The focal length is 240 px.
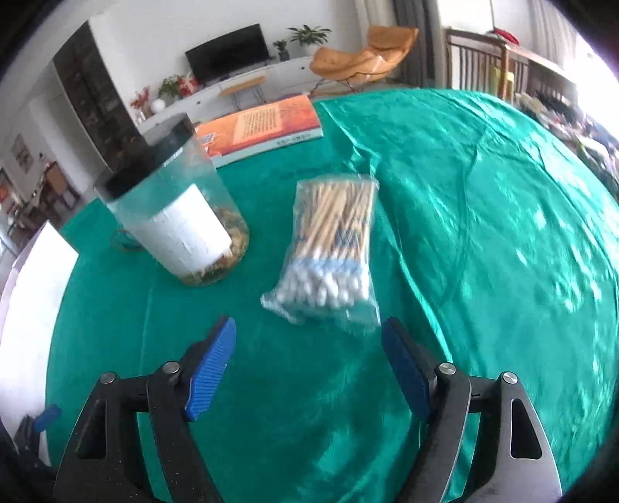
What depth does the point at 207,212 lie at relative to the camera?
162mm

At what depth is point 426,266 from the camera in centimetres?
15.5

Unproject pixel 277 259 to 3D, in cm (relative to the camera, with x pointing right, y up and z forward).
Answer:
(-2.3, -0.2, 19.3)

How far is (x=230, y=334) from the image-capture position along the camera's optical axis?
106 millimetres

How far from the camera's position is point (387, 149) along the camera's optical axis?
253mm

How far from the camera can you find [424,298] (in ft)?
0.47

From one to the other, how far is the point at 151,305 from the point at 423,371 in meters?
0.23

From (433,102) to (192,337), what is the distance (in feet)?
1.65

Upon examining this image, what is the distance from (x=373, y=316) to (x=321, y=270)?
4.3 centimetres

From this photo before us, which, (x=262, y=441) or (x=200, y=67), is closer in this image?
(x=262, y=441)

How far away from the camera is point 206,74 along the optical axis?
1898mm

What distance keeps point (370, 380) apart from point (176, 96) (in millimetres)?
3092

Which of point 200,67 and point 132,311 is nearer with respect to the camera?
point 132,311

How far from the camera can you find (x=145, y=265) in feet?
0.77

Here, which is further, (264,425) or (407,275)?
(407,275)

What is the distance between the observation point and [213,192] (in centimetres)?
16.5

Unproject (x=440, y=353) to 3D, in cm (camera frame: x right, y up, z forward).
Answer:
(8.1, -5.9, 11.9)

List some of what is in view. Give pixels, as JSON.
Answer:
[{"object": "clear jar", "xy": [178, 221]}]
